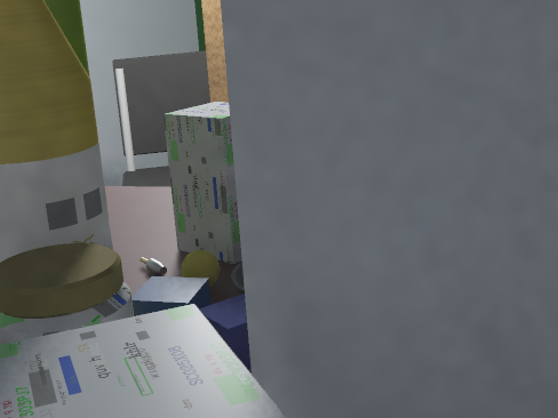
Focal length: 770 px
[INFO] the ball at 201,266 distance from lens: 591 mm
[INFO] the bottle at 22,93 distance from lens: 387 mm
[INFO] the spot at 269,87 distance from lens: 316 mm
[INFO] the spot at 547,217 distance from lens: 212 mm
